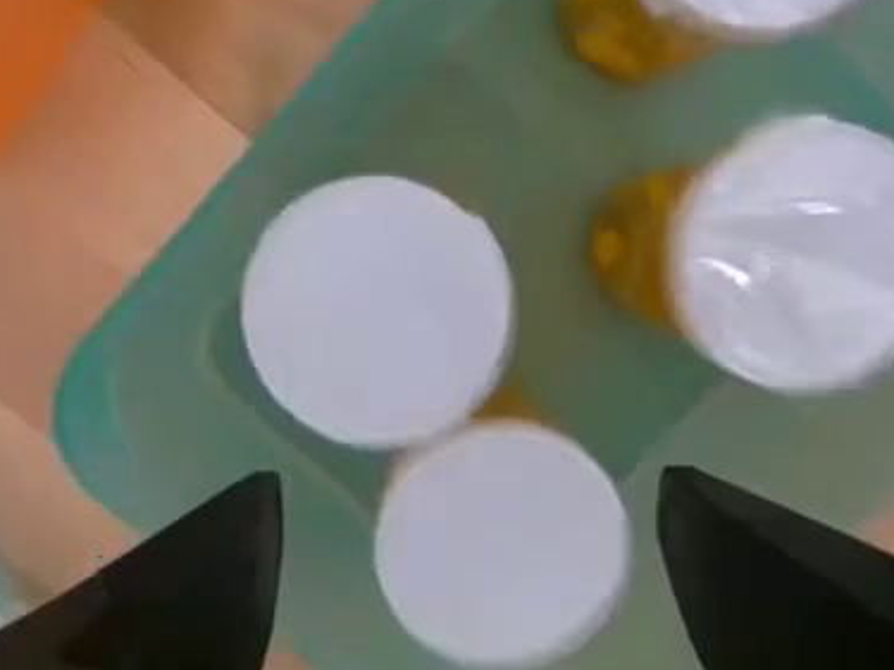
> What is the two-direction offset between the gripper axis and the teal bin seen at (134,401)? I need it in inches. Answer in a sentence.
The alignment correction needed for the teal bin seen at (134,401) in the end effector's frame is 3.2 in to the left and 0.8 in down.
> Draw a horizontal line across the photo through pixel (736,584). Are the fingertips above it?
Yes.
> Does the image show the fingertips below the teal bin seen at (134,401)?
Yes.
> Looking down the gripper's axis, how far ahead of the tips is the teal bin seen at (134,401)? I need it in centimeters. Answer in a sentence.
Along where the gripper points, the separation between its tips and the teal bin seen at (134,401) is 9.1 cm.
